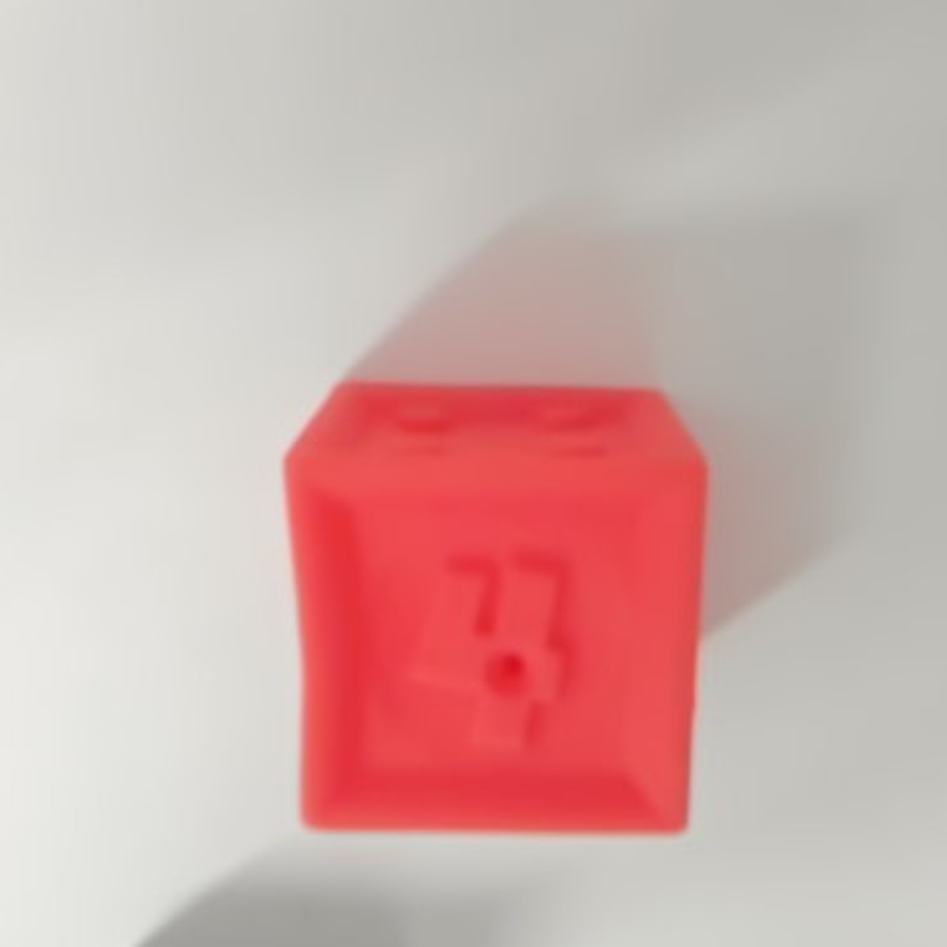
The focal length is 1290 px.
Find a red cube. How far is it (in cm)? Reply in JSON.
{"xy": [499, 542], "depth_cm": 17.1}
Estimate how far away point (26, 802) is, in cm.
23.7
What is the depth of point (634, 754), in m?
0.178
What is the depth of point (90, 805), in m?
0.237
